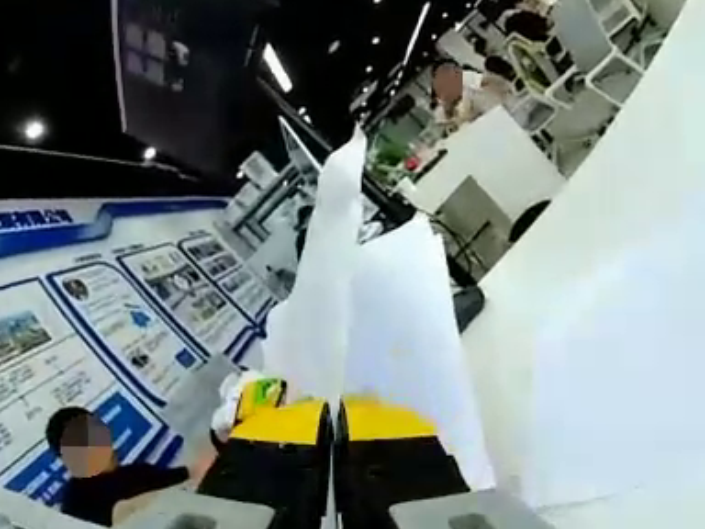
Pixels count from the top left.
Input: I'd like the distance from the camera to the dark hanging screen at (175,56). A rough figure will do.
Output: The range from the camera to the dark hanging screen at (175,56) is 25 in.
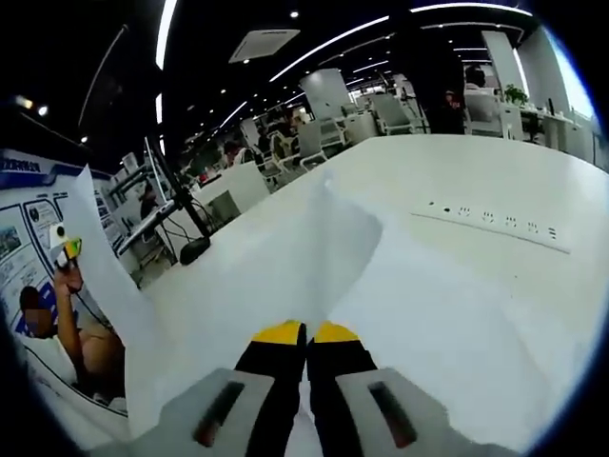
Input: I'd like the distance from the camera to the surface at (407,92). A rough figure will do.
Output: The range from the camera to the surface at (407,92) is 77 in.
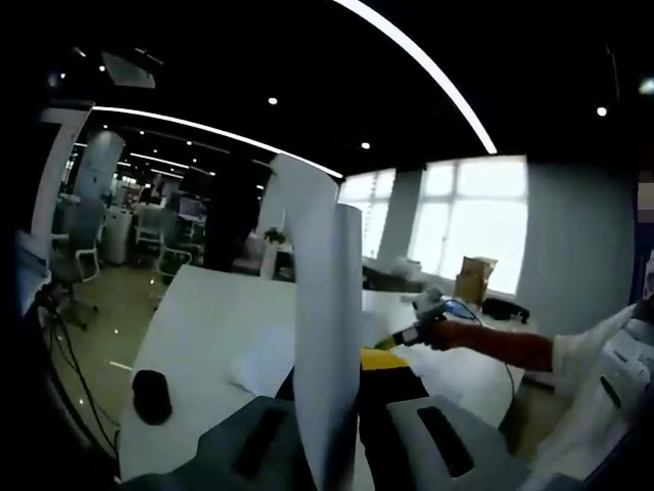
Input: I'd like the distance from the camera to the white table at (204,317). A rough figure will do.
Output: The range from the camera to the white table at (204,317) is 18 in.
